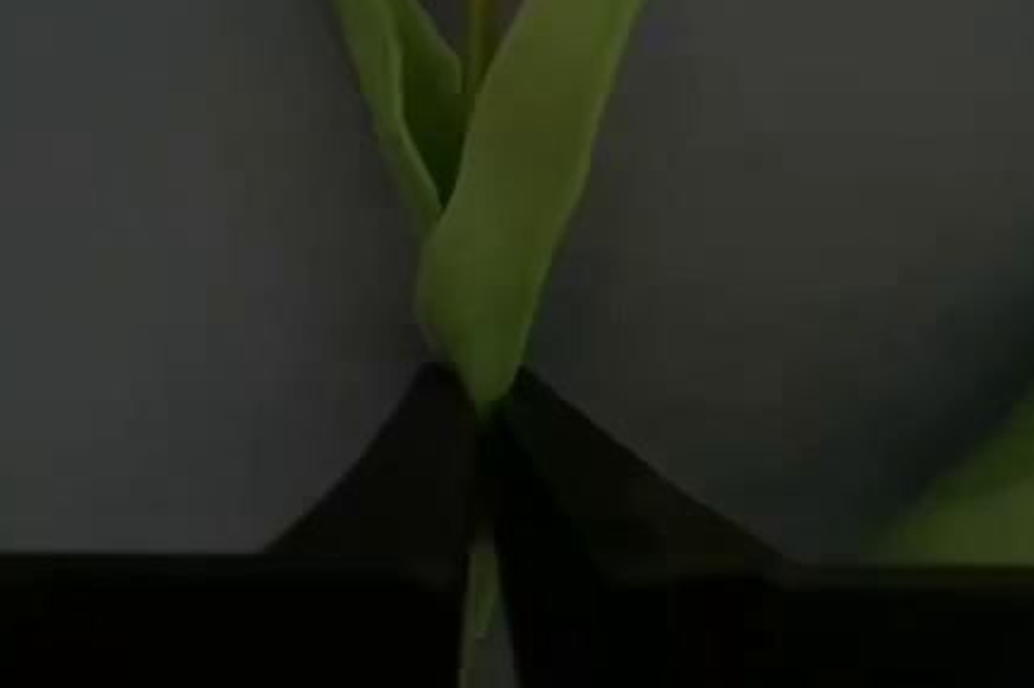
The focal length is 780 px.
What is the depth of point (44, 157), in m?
0.126
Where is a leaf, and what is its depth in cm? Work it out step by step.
Position in the image: (490, 245)
Opposite edges: (486, 78), (597, 117)
Apparent size = √((597 - 486)² + (117 - 78)²) = 118 px
True size ≈ 1.4 cm
Depth = focal length × true size / apparent size = 780 × 1.4 / 118 = 9.3 cm
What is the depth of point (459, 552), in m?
0.060
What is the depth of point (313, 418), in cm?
11.9
